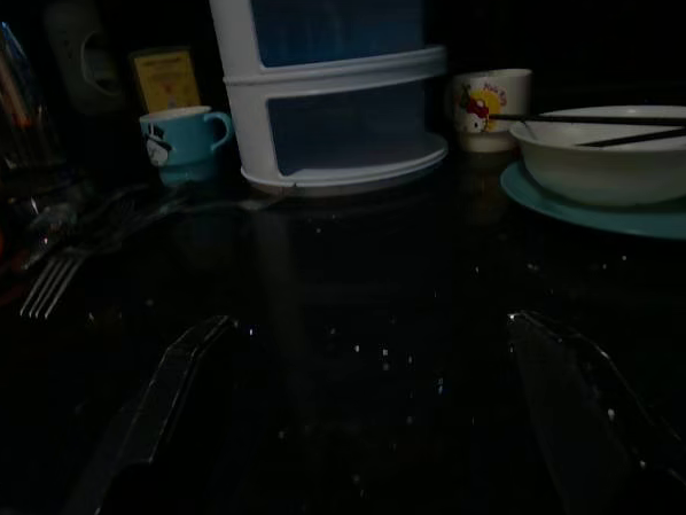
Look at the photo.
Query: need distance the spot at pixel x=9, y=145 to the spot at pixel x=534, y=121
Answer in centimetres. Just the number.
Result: 54.0
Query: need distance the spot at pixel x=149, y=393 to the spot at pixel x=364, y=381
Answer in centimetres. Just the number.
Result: 14.8
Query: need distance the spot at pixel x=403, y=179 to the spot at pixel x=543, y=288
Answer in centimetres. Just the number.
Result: 22.3
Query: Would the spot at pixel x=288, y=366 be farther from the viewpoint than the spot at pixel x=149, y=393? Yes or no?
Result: Yes
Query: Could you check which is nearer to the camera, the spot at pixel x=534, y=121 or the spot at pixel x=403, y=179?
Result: spot at pixel x=534, y=121
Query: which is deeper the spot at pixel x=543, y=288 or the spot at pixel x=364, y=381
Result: spot at pixel x=543, y=288
